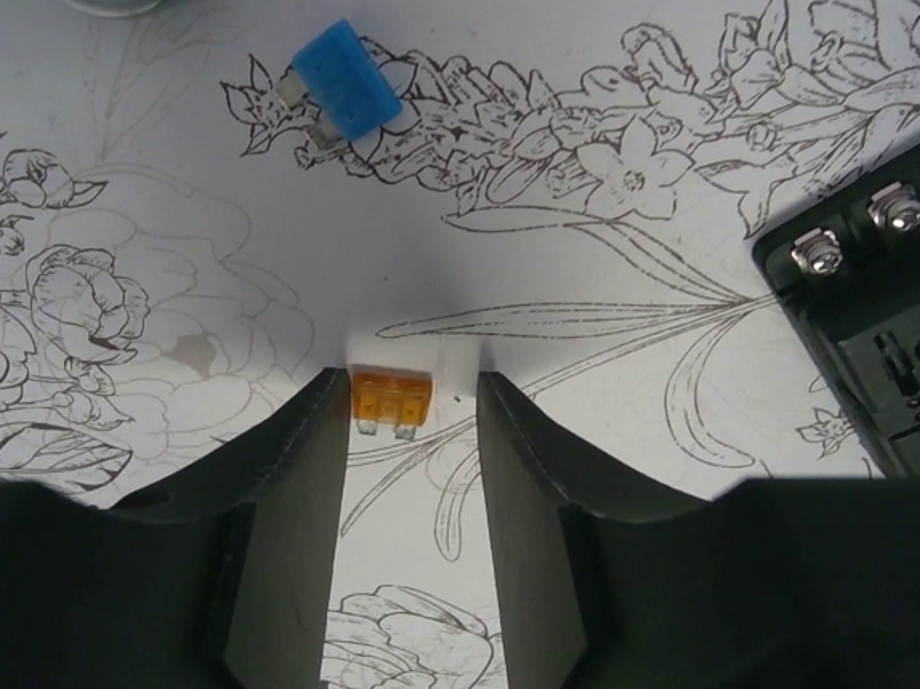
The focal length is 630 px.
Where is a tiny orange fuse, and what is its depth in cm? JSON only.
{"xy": [387, 396], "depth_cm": 15.3}
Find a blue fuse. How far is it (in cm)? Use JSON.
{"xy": [332, 71], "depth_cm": 11.4}
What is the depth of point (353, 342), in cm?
14.8
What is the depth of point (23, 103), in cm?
12.2
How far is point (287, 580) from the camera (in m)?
0.080
